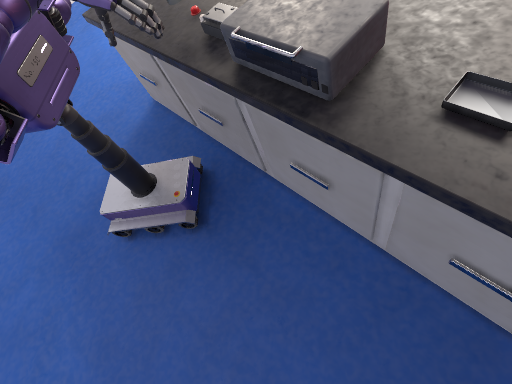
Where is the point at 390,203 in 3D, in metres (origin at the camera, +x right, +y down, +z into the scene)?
(0.574, 0.049, 1.257)

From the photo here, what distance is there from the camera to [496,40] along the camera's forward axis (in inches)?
43.35

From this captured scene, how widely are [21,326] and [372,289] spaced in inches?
95.76

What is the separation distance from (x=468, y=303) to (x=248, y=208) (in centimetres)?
134.3

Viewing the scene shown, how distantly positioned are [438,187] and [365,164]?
299mm

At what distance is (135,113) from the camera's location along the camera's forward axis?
303.3 centimetres

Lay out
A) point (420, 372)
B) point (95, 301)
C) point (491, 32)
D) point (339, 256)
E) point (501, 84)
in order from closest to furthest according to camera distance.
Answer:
point (501, 84), point (491, 32), point (420, 372), point (339, 256), point (95, 301)

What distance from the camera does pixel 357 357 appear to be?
1492 millimetres

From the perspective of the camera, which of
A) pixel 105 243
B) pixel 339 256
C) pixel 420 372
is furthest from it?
pixel 105 243

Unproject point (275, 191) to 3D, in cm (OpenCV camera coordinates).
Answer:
(14.0, -0.4, 211.1)

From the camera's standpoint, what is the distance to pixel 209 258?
6.530 feet

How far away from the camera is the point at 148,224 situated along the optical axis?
80.95 inches

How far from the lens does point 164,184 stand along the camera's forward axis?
2.058 meters

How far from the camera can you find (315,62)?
1050 mm

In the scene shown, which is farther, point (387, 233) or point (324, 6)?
point (387, 233)

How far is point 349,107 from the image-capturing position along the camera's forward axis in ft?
3.717

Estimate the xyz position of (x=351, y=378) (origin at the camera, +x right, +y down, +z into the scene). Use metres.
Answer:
(0.473, 0.923, 1.457)

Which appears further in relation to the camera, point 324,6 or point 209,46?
point 209,46

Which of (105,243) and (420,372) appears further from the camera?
(105,243)

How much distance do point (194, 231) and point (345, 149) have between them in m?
1.372

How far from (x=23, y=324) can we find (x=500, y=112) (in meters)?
3.000

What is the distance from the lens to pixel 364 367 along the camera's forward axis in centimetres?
146.4

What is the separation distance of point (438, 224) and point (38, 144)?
12.458ft
